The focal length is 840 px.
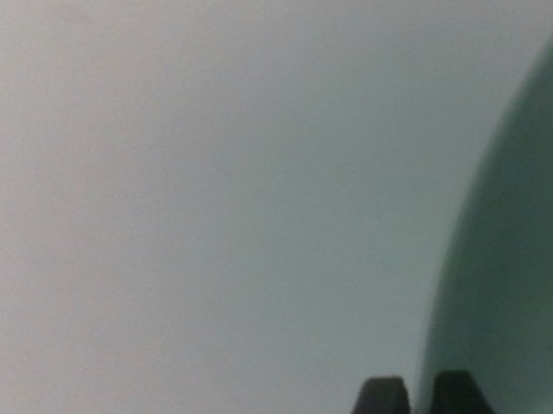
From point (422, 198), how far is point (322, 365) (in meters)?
0.066

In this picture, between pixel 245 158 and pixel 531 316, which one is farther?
pixel 245 158

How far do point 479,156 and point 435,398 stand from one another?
0.646ft

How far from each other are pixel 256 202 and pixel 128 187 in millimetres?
42

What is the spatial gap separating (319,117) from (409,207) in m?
0.045

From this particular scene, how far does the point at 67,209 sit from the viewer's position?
292 millimetres

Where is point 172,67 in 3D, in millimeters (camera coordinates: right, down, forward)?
(-35, -48, 301)

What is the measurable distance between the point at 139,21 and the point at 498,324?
20.4 centimetres

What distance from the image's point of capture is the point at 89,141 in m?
0.296

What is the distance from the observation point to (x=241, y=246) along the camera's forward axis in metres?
0.286

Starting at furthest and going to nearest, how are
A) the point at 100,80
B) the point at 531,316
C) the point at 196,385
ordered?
1. the point at 100,80
2. the point at 196,385
3. the point at 531,316

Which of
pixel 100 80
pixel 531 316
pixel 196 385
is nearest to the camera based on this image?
pixel 531 316

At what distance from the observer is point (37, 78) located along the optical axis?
11.87 inches

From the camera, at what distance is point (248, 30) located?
0.992 ft

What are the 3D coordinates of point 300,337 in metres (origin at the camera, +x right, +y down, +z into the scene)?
(0.008, 0.043, 0.279)

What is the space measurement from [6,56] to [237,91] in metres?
0.077

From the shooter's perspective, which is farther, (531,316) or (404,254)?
(404,254)

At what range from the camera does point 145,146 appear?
0.295 m

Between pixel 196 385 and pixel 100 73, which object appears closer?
pixel 196 385

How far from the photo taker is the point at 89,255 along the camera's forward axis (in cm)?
28.8

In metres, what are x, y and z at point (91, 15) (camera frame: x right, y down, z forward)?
(-0.063, -0.066, 0.306)

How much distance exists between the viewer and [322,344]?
27.8 cm

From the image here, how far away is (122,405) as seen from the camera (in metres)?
0.277
